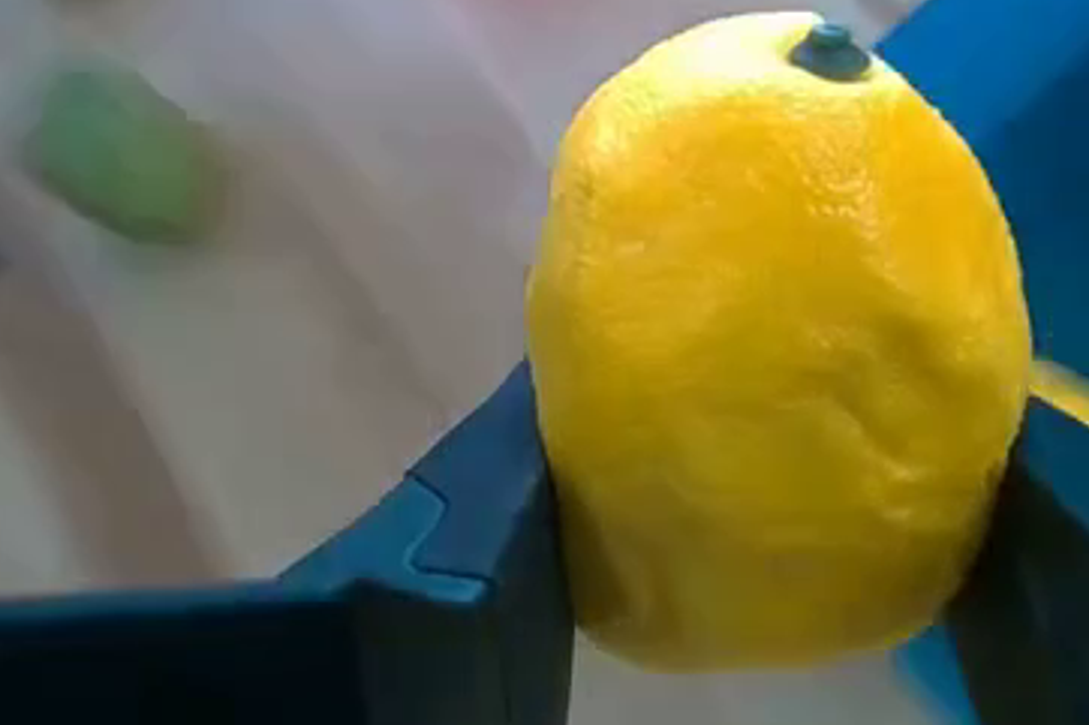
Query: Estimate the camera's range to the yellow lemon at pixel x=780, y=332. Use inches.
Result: 2.9 inches
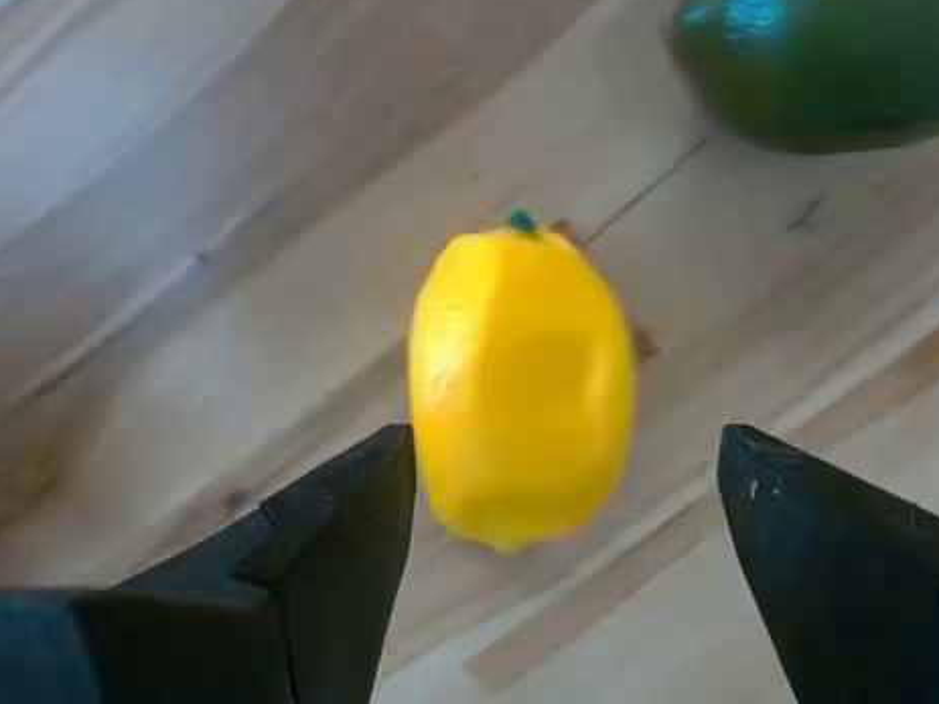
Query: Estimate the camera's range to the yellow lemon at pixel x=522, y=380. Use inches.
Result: 4.8 inches
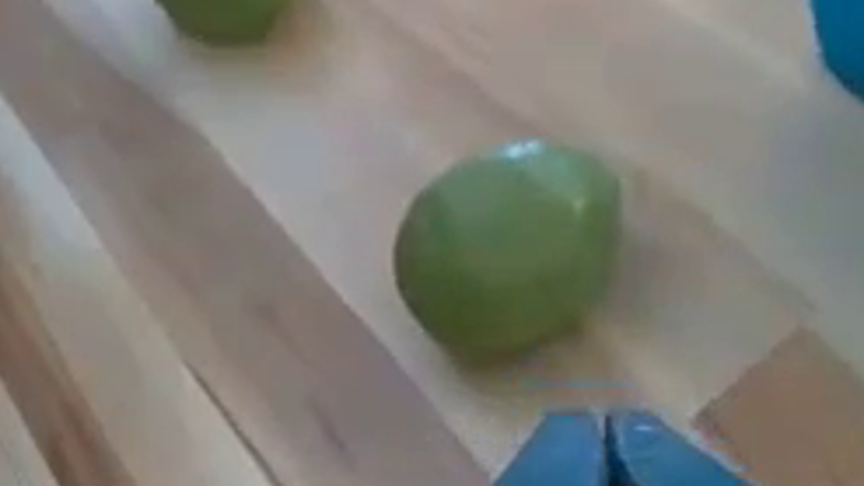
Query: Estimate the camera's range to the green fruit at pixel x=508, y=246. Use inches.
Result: 10.3 inches
